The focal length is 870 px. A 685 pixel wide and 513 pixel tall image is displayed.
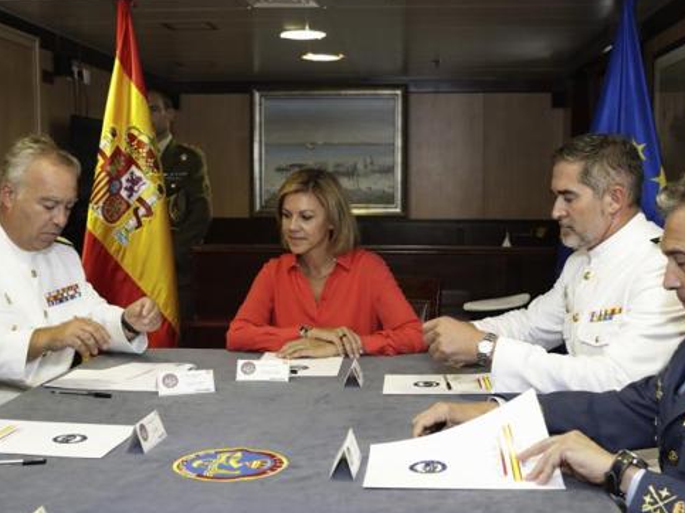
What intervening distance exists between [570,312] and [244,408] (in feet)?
3.91

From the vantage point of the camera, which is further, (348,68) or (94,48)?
(348,68)

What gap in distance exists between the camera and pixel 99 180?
4.30m

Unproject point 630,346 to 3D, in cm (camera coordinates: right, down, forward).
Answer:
(73, 23, 222)

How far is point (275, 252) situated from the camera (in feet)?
17.6

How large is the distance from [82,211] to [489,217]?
16.4ft

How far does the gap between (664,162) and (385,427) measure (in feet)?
15.6

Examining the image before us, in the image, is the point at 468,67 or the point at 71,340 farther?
the point at 468,67

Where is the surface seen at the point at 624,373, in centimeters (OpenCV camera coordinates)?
(71, 29, 219)

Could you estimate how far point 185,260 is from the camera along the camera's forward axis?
5.79m

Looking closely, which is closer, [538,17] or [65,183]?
[65,183]

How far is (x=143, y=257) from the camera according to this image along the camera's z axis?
433cm

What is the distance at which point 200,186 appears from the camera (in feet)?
19.2

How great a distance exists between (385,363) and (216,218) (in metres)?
7.70

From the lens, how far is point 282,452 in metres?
1.72

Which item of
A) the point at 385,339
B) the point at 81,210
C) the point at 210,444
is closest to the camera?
the point at 210,444

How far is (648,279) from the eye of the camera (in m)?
2.30

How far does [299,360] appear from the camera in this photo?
106 inches

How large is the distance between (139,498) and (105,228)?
298cm

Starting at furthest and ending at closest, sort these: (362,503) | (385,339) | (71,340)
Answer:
(385,339)
(71,340)
(362,503)

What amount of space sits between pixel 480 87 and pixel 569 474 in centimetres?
870

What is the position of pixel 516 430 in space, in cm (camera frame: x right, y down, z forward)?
(34, 34, 170)

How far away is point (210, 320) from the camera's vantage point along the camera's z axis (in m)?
5.37
